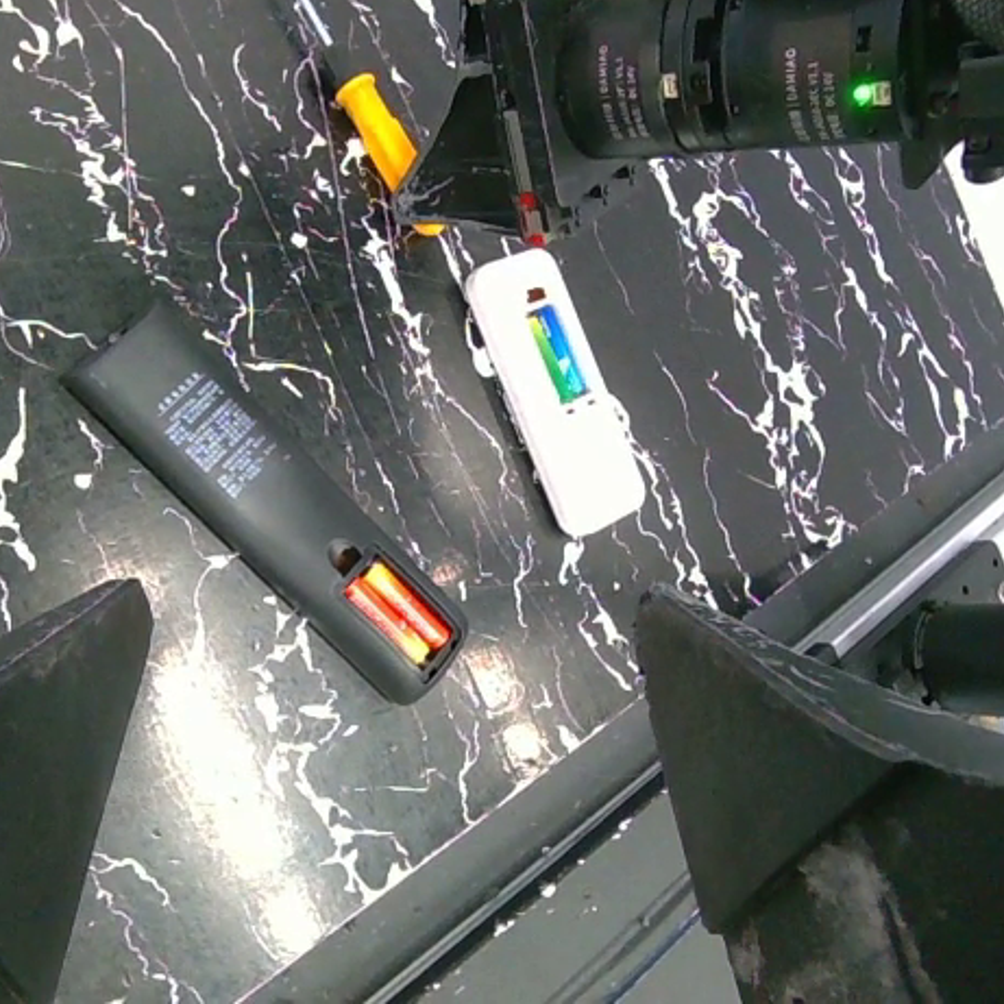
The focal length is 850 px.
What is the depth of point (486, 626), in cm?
37.6
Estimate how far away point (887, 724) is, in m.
0.083
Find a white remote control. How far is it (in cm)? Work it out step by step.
Pixel: (565, 414)
Opposite edges: (502, 260), (613, 523)
Size in the image = √((613 − 502)² + (523 − 260)²) = 285 px
Actual size ≈ 13.2 cm
Depth = focal length × actual size ÷ size in the image = 850 × 13.2 ÷ 285 = 39.4 cm
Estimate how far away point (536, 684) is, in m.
0.384
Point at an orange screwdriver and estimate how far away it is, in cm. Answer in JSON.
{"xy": [386, 142], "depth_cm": 36.9}
